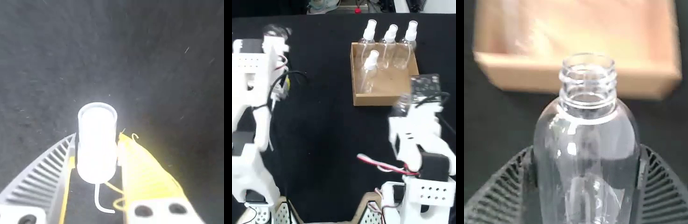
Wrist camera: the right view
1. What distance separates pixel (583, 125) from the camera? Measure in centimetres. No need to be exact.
About 11 centimetres.
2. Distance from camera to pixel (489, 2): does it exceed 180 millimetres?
Yes.
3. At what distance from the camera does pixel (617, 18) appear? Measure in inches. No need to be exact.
About 12 inches.
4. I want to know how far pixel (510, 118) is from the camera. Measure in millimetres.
About 261 millimetres.
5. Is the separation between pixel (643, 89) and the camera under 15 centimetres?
No.
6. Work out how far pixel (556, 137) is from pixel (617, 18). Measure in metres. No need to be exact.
About 0.22 metres.
